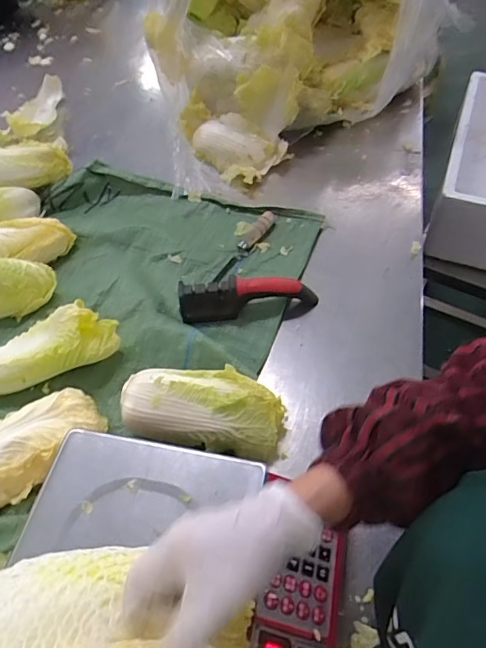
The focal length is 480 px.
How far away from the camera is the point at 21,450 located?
1.866ft

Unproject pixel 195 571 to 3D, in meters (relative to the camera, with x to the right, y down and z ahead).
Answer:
(-0.029, 0.148, 0.298)

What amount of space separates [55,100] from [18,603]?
3.830ft

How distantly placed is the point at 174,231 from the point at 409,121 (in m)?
0.619

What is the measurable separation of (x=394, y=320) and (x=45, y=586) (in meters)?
0.576

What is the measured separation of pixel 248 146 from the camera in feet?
3.094

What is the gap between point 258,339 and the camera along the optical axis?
0.705 metres

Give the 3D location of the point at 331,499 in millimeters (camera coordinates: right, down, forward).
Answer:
(60, 119, 334)

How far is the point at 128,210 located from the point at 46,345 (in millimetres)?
355

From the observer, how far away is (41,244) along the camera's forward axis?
2.634 ft

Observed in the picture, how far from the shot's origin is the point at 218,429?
578 millimetres

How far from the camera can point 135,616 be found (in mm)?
325

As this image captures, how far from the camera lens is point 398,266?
2.600ft

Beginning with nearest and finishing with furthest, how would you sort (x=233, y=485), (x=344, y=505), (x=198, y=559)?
1. (x=198, y=559)
2. (x=344, y=505)
3. (x=233, y=485)

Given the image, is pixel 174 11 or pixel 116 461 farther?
pixel 174 11

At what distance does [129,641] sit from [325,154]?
0.893m

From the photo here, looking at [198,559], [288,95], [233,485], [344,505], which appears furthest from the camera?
[288,95]

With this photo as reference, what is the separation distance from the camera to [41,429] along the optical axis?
0.578 m

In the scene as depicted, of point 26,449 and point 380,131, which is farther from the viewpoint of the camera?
point 380,131

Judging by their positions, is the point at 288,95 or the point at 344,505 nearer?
the point at 344,505

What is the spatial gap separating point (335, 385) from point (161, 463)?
28.7 cm

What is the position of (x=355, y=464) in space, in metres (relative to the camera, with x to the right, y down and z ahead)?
(0.078, 0.097, 0.340)

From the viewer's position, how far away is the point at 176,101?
1.052 meters
